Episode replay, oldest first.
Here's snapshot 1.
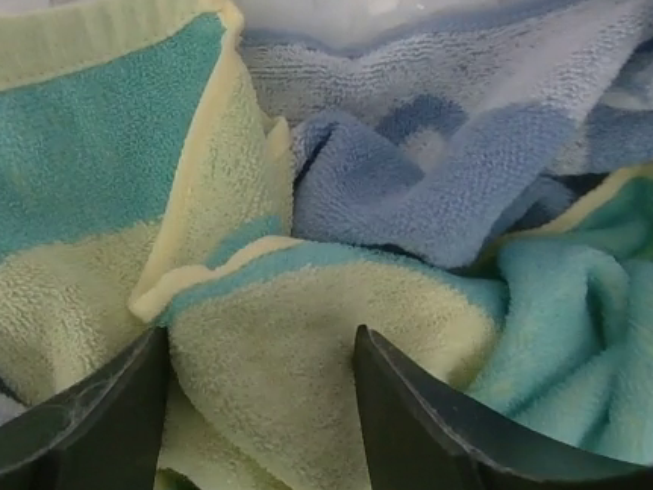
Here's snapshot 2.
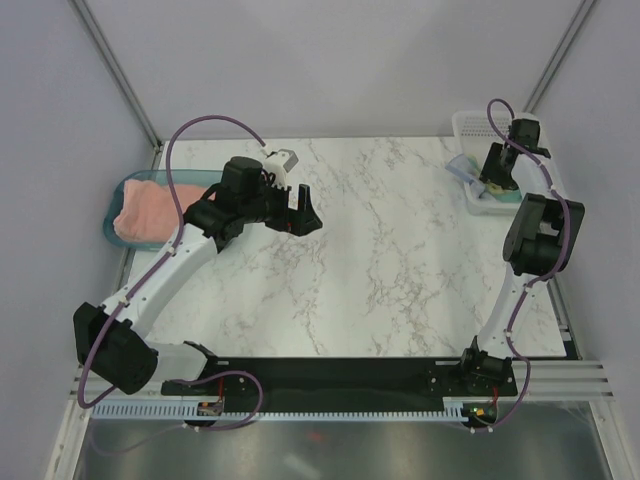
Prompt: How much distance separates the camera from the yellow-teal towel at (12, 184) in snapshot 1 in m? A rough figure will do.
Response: 0.13

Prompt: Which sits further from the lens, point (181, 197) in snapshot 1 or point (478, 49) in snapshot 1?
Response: point (478, 49) in snapshot 1

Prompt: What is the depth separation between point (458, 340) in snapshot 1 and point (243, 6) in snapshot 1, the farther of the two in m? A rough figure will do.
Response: 0.04

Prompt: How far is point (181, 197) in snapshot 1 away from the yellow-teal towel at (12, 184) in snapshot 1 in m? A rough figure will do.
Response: 0.04

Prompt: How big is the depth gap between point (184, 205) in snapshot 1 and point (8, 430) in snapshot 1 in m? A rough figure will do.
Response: 0.06

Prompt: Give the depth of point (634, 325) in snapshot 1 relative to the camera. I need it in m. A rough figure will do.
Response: 0.16

